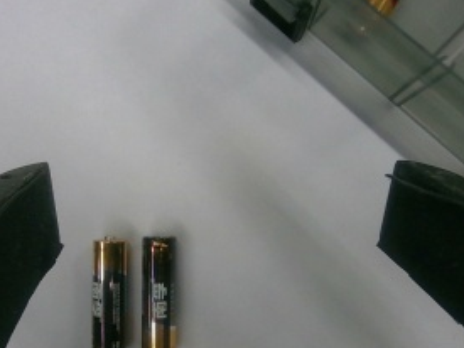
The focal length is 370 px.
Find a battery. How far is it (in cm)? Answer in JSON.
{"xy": [108, 249], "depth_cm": 14.9}
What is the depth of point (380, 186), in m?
0.150
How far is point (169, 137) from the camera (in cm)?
16.1
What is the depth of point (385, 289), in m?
0.147
